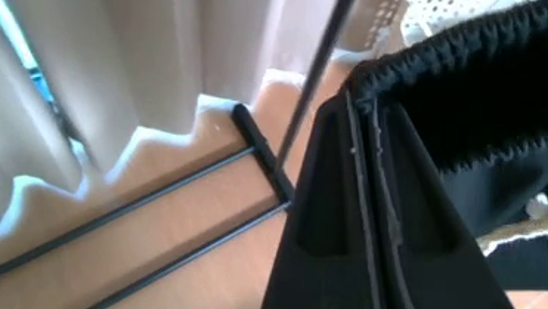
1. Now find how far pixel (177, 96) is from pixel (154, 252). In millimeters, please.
Just about 355 millimeters.
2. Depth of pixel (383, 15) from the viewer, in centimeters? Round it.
Pixel (383, 15) sits about 123 centimeters away.
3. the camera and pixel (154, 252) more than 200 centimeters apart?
No
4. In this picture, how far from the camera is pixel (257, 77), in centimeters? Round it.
Roughly 116 centimeters.
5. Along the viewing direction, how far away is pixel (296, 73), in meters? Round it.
About 1.34 meters.
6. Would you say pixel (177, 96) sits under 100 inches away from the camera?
Yes
